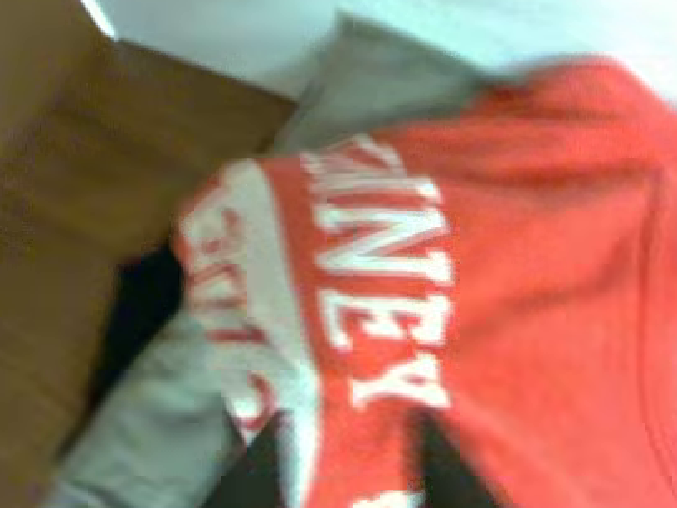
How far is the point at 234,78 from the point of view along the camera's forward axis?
16.02 inches

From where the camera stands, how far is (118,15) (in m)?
0.412

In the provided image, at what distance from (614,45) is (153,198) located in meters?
0.290

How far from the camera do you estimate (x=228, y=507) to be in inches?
2.47

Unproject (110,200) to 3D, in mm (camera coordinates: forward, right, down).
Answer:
(375, -157, -37)

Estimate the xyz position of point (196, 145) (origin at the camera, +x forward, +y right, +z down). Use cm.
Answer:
(38.6, -10.1, -7.8)

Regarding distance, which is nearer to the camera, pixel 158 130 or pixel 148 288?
pixel 148 288

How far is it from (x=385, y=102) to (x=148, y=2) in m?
0.213

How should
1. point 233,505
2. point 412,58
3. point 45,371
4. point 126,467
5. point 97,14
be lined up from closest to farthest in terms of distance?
point 233,505, point 126,467, point 412,58, point 45,371, point 97,14

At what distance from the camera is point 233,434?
0.724 ft

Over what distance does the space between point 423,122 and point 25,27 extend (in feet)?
0.942

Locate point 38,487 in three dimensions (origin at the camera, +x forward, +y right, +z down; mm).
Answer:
(300, -164, 128)

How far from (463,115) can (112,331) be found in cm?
24.1

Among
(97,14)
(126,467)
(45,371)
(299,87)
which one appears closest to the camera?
(126,467)

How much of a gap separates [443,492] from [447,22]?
0.244 metres

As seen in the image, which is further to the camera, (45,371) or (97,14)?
(97,14)

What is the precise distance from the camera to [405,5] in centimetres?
26.3

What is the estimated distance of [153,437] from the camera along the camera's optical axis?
0.221m

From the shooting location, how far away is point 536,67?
25.4cm

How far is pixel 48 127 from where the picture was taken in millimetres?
405

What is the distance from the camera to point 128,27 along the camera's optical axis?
0.418 m

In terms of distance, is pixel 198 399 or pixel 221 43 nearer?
pixel 198 399

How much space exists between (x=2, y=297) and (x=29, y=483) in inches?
4.76
